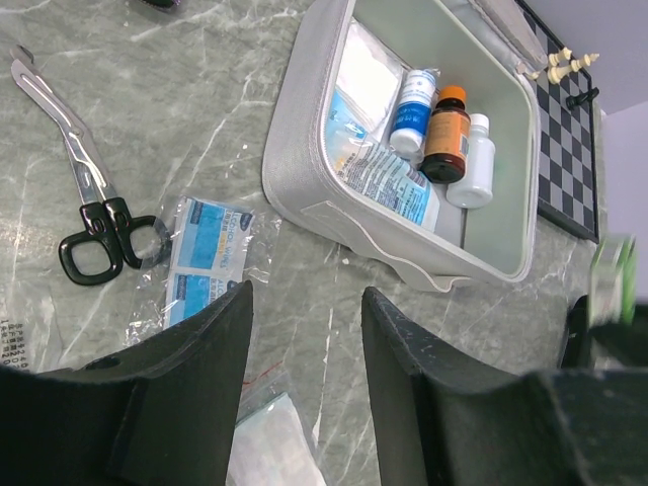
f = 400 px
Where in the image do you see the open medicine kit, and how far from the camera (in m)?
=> [303, 172], 0.260 m
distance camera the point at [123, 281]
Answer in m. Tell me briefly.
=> Measured from the camera, the point at [123, 281] is 0.244 m away.
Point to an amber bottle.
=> [446, 132]
